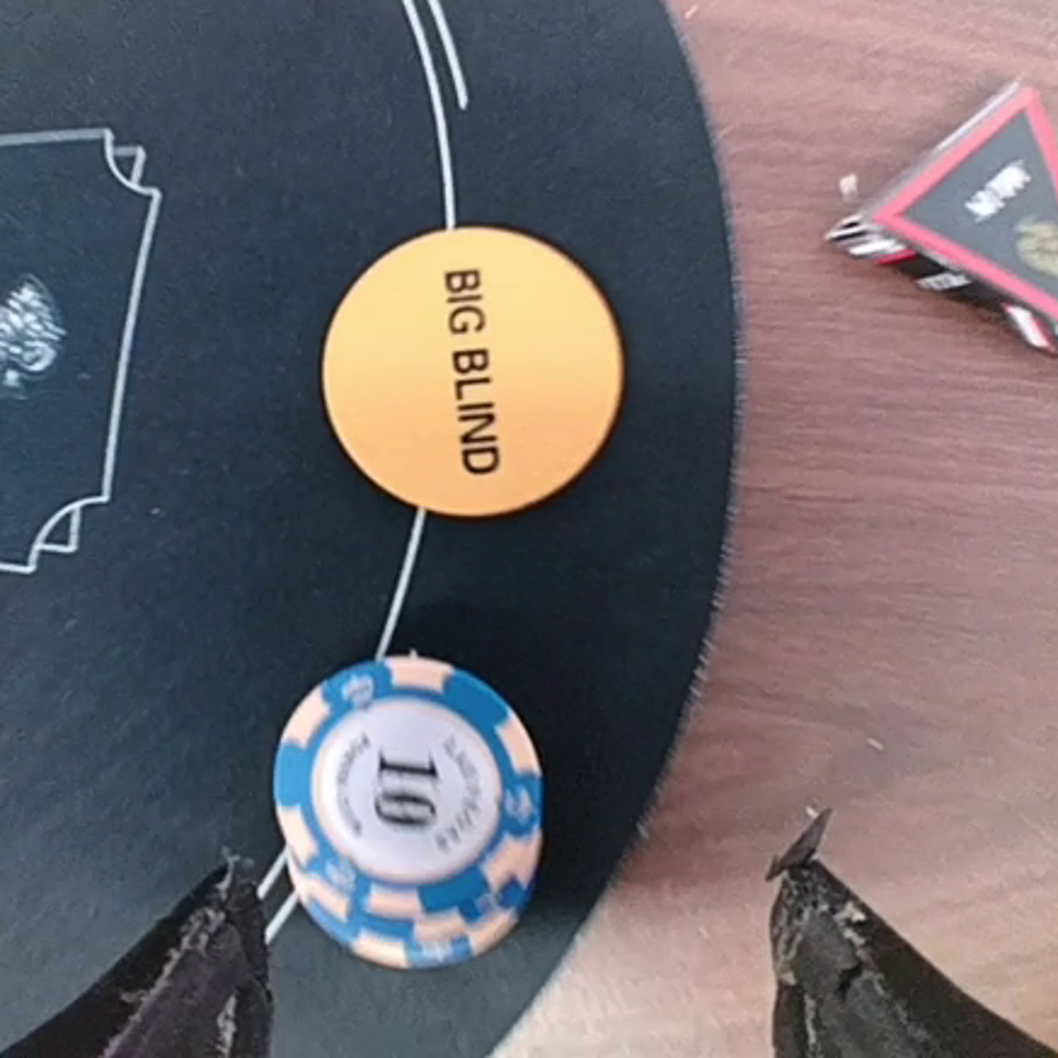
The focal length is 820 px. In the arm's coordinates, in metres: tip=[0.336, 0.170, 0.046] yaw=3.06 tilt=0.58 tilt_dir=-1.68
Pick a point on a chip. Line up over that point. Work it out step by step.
Chip: at (405, 768)
Going straight down, the gripper lands at: (516, 862)
Offset right in the picture: about -0.016 m
Offset up in the picture: about 0.015 m
Picture right, in the arm's axes = (cos(yaw), sin(yaw)) = (cos(3.06), sin(3.06)) = (-0.997, 0.082)
Picture up, in the arm's axes = (-sin(yaw), cos(yaw)) = (-0.082, -0.997)
Move = offset right * picture right + offset up * picture up = -0.016 * (-0.997, 0.082) + 0.015 * (-0.082, -0.997) = (0.015, -0.016) m
Target = tip + move = (0.336, 0.170) + (0.015, -0.016) = (0.351, 0.154) m
Length of the move = sqrt(0.015^2 + (-0.016)^2) = 0.022 m
Already lined up (within 0.02 m)? 0.022 >= 0.02, so no
